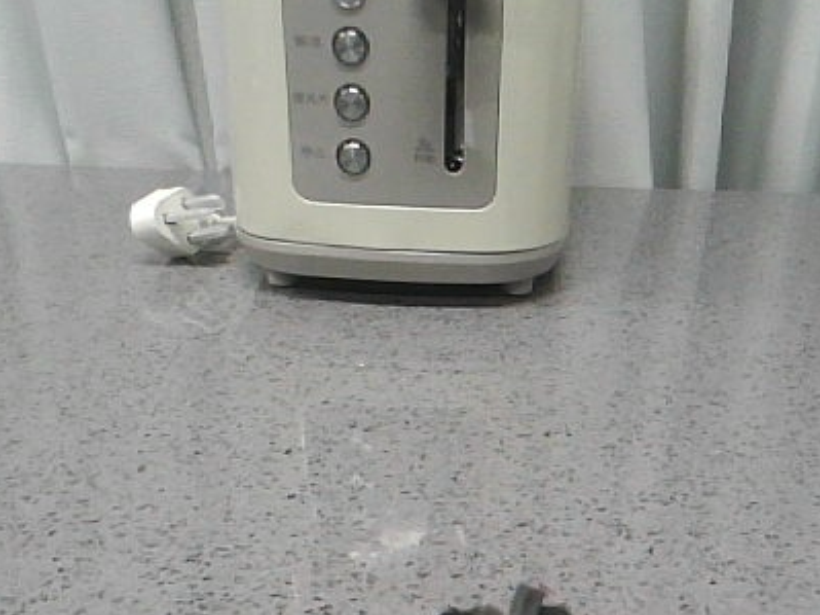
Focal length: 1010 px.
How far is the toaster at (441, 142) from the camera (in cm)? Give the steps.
Real size ≈ 14.0 cm
Opposite edges: (233, 142), (570, 142)
Size in the image = 570 - 233 = 337 px
Depth = focal length * real size / size in the image = 1010 * 14.0 / 337 = 42.0 cm
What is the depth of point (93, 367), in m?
0.370
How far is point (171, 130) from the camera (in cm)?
65.5
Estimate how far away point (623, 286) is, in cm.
47.8
